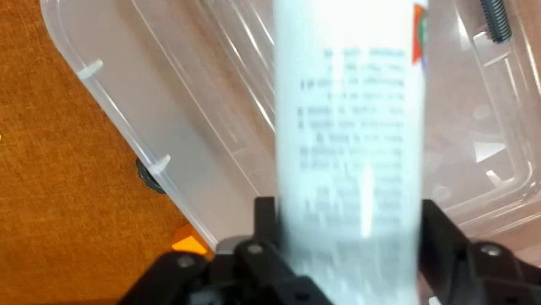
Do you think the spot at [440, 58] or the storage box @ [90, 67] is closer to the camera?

storage box @ [90, 67]

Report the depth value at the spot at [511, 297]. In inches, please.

3.8

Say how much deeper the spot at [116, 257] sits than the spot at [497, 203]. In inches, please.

3.6

